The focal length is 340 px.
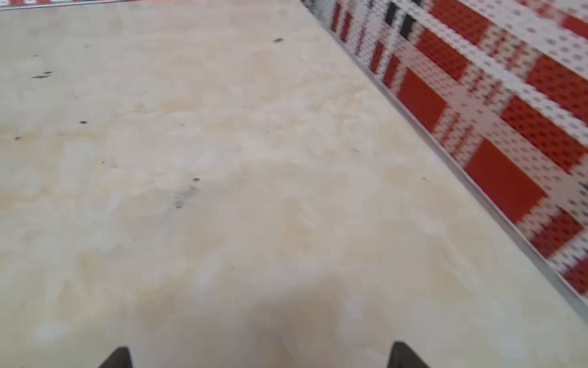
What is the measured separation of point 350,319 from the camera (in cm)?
18.6

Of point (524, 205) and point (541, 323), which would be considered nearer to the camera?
point (541, 323)

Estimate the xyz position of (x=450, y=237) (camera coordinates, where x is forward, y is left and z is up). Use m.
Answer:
(0.232, -0.099, -0.032)

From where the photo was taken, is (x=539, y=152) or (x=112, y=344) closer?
(x=112, y=344)

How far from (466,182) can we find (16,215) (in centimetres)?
36.2

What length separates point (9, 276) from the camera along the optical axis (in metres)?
0.168

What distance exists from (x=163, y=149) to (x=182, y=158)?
0.017 metres

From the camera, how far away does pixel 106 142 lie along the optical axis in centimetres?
24.0

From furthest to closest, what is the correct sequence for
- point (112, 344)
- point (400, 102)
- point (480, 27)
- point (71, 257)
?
point (400, 102)
point (480, 27)
point (71, 257)
point (112, 344)

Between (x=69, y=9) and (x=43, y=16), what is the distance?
30 millimetres

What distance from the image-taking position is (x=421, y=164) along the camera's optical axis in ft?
0.897

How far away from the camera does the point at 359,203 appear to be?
239mm

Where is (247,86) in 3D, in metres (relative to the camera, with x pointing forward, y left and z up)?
(0.309, 0.045, 0.085)

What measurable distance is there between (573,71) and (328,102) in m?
0.170

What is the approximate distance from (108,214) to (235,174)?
88 millimetres

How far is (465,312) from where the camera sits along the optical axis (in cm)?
20.0

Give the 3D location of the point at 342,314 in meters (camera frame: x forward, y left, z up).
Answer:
(0.187, -0.025, -0.066)

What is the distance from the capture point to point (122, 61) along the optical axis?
1.017ft

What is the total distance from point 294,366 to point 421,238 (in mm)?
113

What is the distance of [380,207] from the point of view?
0.785 ft

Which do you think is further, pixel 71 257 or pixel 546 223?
pixel 546 223

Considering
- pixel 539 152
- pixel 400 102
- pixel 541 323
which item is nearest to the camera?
pixel 541 323

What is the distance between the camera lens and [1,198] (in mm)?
196
